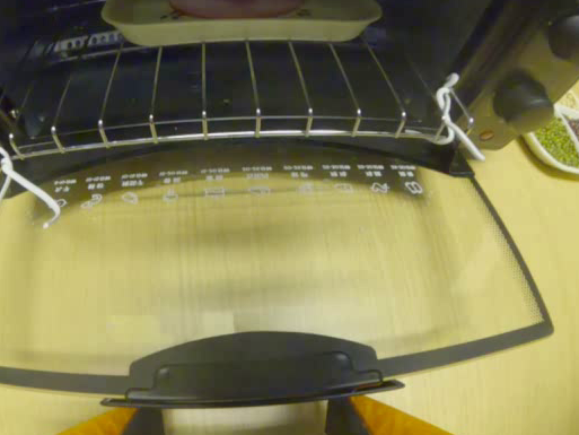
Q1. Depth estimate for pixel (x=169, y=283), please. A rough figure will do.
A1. 18 centimeters

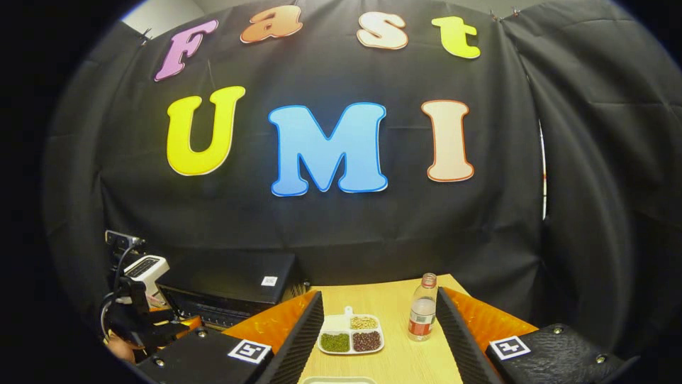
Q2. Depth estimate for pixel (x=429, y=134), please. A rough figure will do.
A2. 65 centimeters

